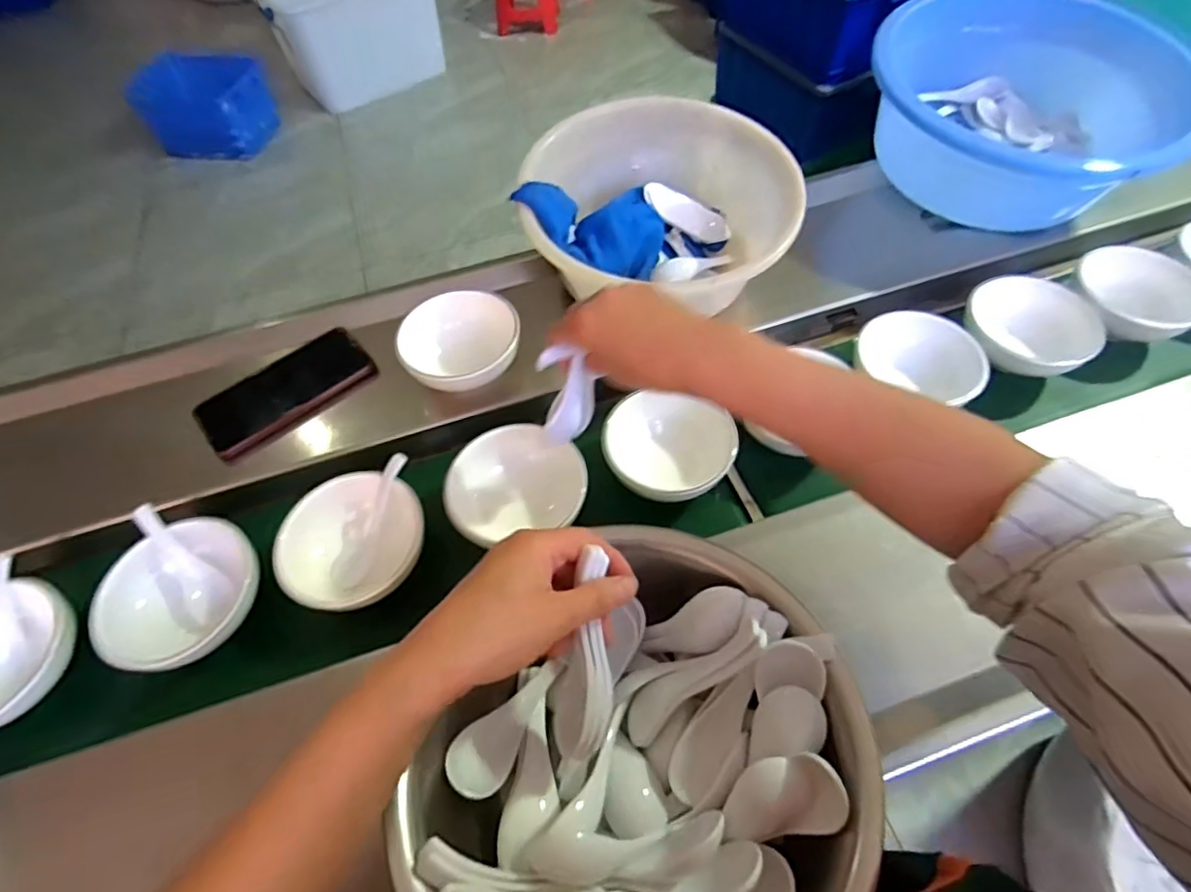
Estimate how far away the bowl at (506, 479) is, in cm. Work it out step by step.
Edge pixels: (443, 483), (588, 483)
Real size ≈ 13.0 cm
Size in the image = 588 − 443 = 145 px
Focal length ≈ 590 px
Depth = focal length × real size ÷ size in the image = 590 × 13.0 ÷ 145 = 52.9 cm
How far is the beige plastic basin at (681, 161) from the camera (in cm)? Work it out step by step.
Edge pixels: (516, 204), (807, 204)
Real size ≈ 29.5 cm
Size in the image = 807 − 516 = 291 px
Depth = focal length × real size ÷ size in the image = 590 × 29.5 ÷ 291 = 59.8 cm
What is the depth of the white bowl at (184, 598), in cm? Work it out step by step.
Edge pixels: (95, 591), (258, 590)
Real size ≈ 13.4 cm
Size in the image = √((258 − 95)² + (591 − 590)²) = 163 px
Depth = focal length × real size ÷ size in the image = 590 × 13.4 ÷ 163 = 48.5 cm
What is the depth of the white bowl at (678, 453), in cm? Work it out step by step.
Edge pixels: (601, 446), (738, 446)
Real size ≈ 12.6 cm
Size in the image = 738 − 601 = 137 px
Depth = focal length × real size ÷ size in the image = 590 × 12.6 ÷ 137 = 54.3 cm
